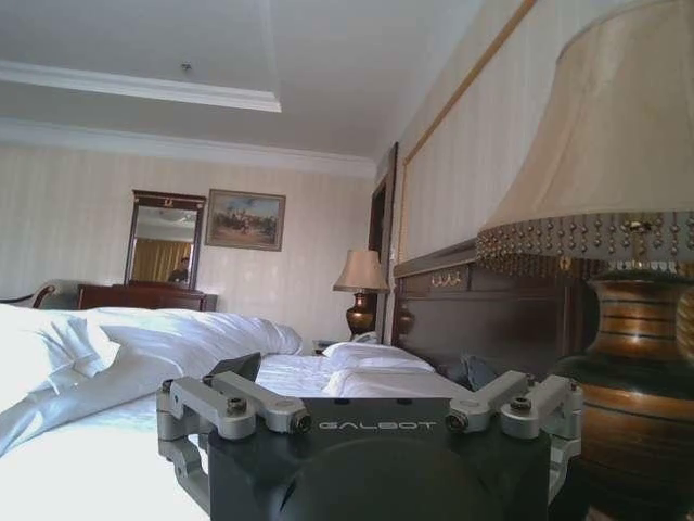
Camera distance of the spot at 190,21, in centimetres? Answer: 266.1
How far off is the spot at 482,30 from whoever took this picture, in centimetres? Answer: 181.8
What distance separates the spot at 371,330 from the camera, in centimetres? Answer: 336.2
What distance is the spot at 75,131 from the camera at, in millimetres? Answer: 4342
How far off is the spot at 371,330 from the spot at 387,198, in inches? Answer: 42.9
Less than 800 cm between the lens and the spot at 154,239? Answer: Yes
